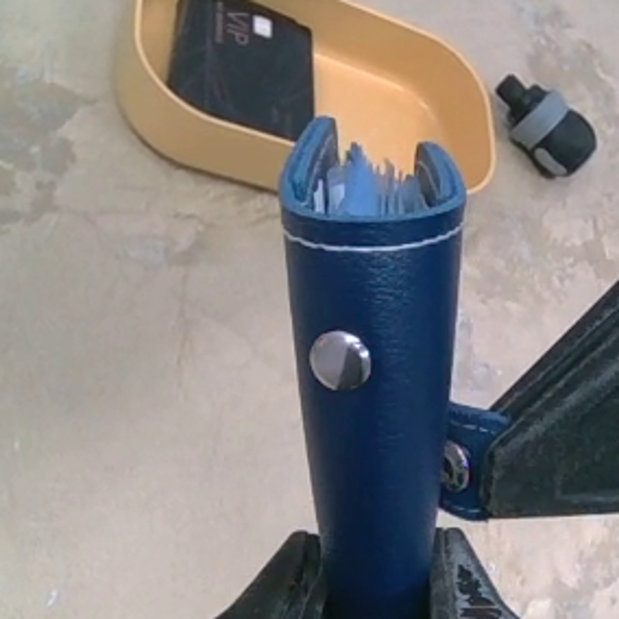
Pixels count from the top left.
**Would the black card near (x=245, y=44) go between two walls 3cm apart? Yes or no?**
No.

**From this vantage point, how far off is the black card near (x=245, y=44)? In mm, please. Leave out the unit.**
443

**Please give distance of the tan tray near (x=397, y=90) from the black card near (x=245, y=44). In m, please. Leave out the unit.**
0.10

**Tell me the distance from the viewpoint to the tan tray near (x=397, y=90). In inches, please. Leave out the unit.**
20

